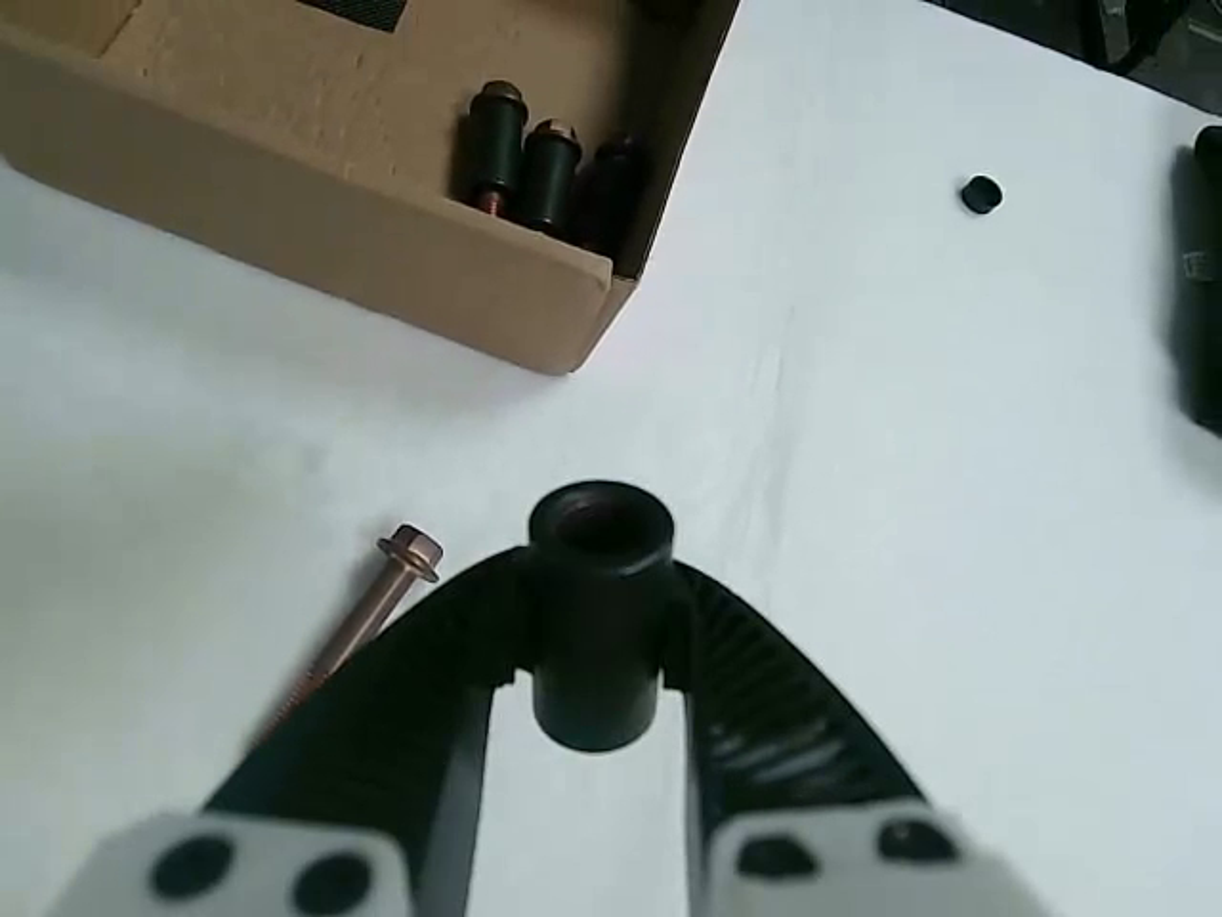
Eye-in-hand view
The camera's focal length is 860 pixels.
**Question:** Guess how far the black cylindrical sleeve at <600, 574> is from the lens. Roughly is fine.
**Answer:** 11 cm.

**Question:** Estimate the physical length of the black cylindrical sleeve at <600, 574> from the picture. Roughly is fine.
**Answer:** 4 cm.

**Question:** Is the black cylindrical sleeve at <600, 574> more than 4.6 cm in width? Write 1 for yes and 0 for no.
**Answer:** 0

